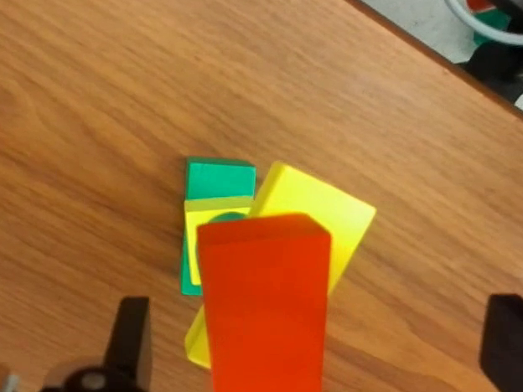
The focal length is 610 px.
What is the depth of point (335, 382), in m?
0.32
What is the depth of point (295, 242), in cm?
13.5
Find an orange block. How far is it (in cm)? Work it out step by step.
Pixel: (262, 255)
Edge pixels: (208, 326), (326, 314)
Apparent span = sqrt((326 - 208)**2 + (326 - 314)**2) = 119 px
Actual span ~ 2.8 cm
Depth = focal length * actual span / apparent span = 610 * 2.8 / 119 = 14.4 cm
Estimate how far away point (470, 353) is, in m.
0.33
